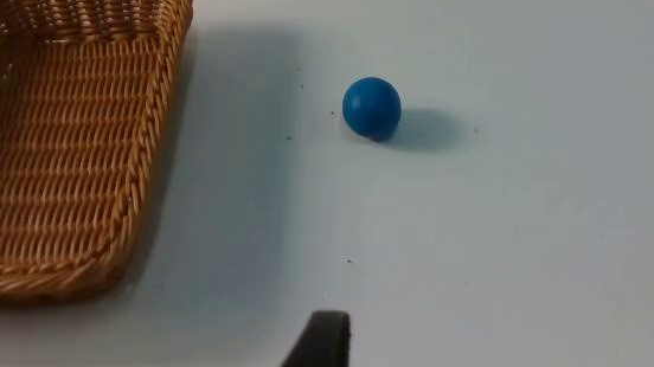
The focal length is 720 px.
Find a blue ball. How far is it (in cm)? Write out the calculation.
Position in the image: (372, 110)
Endpoints: (343, 97), (399, 117)
Apparent span = sqrt((399 - 343)^2 + (117 - 97)^2) = 59 px
True span ≈ 4.2 cm
Distance from the camera = focal length * true span / apparent span = 720 * 4.2 / 59 = 51.3 cm
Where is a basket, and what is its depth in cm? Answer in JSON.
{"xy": [93, 31], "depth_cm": 59.6}
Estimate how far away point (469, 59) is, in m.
0.577
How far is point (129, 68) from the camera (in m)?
0.580
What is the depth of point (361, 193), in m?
0.495
